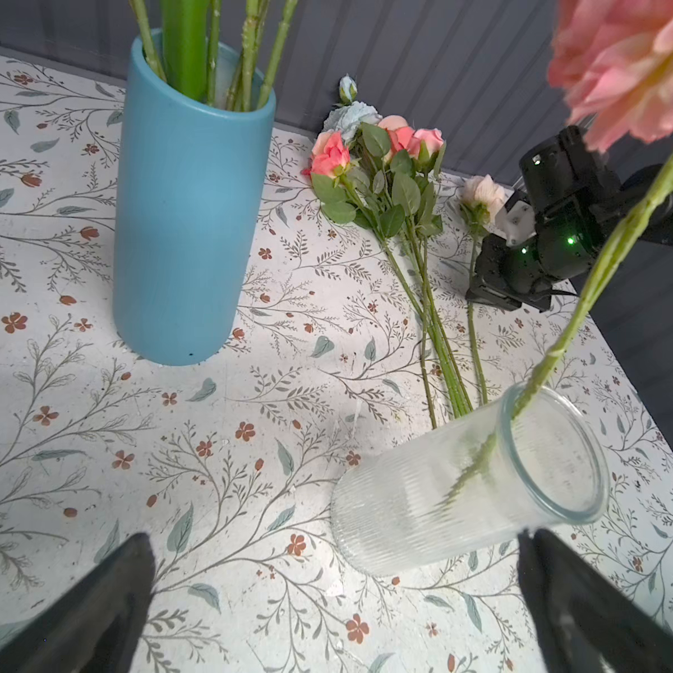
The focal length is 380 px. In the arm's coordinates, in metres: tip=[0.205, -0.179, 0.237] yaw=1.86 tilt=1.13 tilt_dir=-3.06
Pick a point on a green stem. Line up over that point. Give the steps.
Green stem: at (213, 57)
Where the gripper would land: (206, 601)
Gap right in the picture: about -0.069 m
Gap up in the picture: about 0.222 m
Picture right, in the arm's axes = (cos(yaw), sin(yaw)) = (cos(1.86), sin(1.86)) = (-0.285, 0.958)
Picture up, in the arm's axes = (-sin(yaw), cos(yaw)) = (-0.958, -0.285)
Move = gap right * picture right + gap up * picture up = -0.069 * (-0.285, 0.958) + 0.222 * (-0.958, -0.285) = (-0.193, -0.129) m
Target = tip + move = (0.205, -0.179) + (-0.193, -0.129) = (0.012, -0.308) m
Distance to move = sqrt((-0.193)^2 + (-0.129)^2) = 0.232 m
Lined up to begin with (within 0.02 m)? 0.232 >= 0.02, so no
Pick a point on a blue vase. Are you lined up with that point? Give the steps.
Blue vase: at (194, 150)
Where the gripper would land: (206, 601)
Gap right in the picture: about -0.064 m
Gap up in the picture: about 0.166 m
Picture right, in the arm's axes = (cos(yaw), sin(yaw)) = (cos(1.86), sin(1.86)) = (-0.285, 0.958)
Picture up, in the arm's axes = (-sin(yaw), cos(yaw)) = (-0.958, -0.285)
Move = gap right * picture right + gap up * picture up = -0.064 * (-0.285, 0.958) + 0.166 * (-0.958, -0.285) = (-0.141, -0.109) m
Target = tip + move = (0.205, -0.179) + (-0.141, -0.109) = (0.064, -0.288) m
Distance to move = sqrt((-0.141)^2 + (-0.109)^2) = 0.178 m
Lined up (within 0.02 m)? 0.178 >= 0.02, so no
